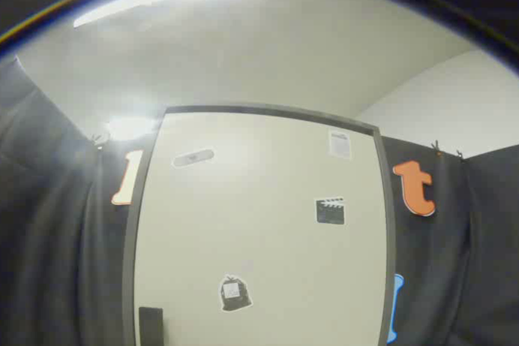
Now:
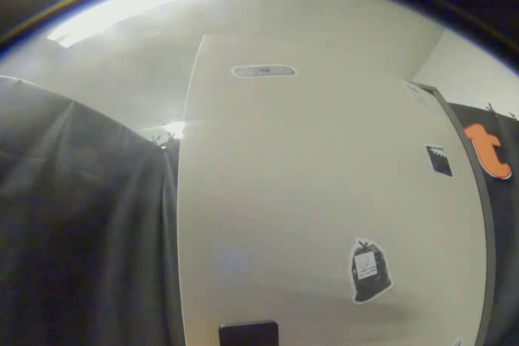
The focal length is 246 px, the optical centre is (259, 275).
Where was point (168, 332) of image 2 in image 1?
[80, 339]
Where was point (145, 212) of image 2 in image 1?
[69, 211]
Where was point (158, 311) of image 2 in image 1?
[70, 316]
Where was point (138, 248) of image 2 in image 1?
[56, 248]
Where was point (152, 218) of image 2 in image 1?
[74, 219]
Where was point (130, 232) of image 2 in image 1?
[51, 231]
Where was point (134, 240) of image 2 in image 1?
[54, 240]
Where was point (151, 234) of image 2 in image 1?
[70, 236]
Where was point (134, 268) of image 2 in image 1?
[50, 269]
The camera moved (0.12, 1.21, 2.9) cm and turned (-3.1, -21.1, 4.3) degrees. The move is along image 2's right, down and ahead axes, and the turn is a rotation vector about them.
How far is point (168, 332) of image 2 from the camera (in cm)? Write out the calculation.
In image 1: (80, 339)
Lens distortion: too large to triangulate
Estimated depth ~ 89.2 cm
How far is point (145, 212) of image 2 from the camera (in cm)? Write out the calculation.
In image 1: (69, 211)
Lens distortion: too large to triangulate
Estimated depth ~ 85.1 cm
